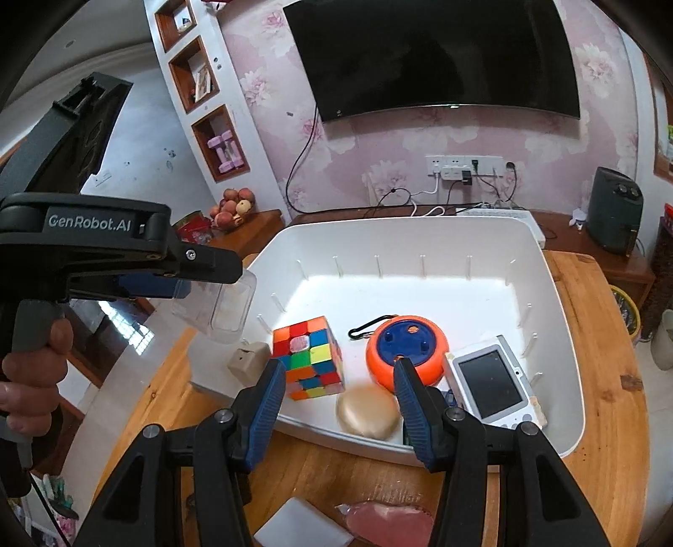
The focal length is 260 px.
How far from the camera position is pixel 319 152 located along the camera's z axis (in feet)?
3.475

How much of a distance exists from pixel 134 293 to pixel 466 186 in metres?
1.146

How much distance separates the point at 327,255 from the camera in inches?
13.84

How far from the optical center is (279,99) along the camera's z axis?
0.900 metres

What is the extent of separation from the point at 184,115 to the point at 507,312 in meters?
1.573

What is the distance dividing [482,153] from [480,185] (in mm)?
143

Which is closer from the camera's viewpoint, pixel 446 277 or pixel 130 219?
pixel 130 219

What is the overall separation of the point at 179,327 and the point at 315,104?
158.7 centimetres

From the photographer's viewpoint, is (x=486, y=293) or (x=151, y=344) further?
(x=151, y=344)

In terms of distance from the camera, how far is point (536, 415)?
12.7cm

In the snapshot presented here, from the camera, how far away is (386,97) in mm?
746

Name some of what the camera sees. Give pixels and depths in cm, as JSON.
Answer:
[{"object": "tan round lid", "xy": [366, 415], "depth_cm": 18.3}, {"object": "small tan block", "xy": [248, 362], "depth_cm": 21.7}, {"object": "bin", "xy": [540, 303], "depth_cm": 17.9}]

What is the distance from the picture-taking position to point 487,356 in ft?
0.569

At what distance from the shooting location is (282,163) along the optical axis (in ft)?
3.792

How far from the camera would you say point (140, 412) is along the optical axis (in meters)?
0.270

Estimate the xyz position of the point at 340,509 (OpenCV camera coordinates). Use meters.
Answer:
(0.000, 0.159, 0.148)

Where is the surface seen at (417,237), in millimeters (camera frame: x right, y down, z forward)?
(89, -70, 288)

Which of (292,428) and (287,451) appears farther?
(287,451)
